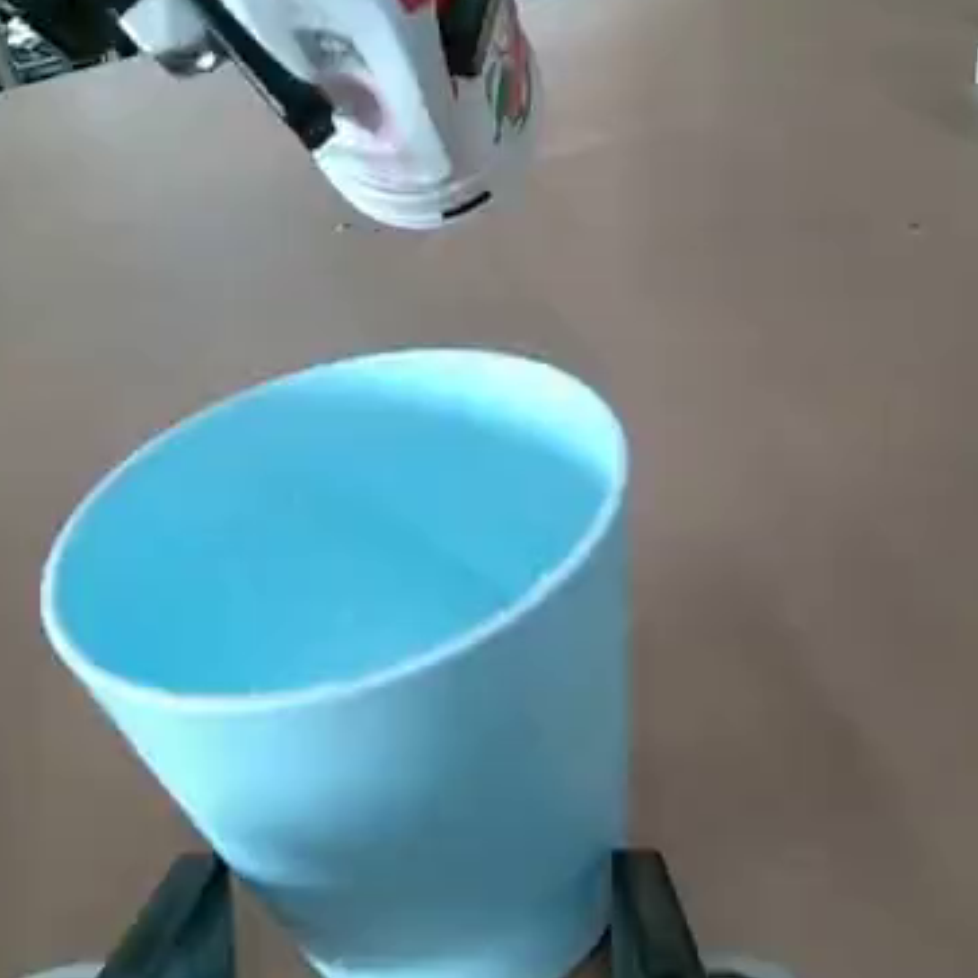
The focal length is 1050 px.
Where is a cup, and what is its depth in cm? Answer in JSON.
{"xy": [335, 602], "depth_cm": 17.4}
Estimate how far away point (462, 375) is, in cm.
15.8
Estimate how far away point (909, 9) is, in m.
0.61
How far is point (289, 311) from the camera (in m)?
0.41
